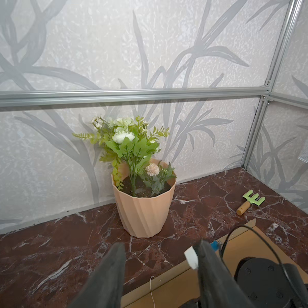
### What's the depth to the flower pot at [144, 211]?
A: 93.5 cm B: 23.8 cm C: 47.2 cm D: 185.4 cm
C

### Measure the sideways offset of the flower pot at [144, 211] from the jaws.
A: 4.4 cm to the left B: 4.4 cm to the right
A

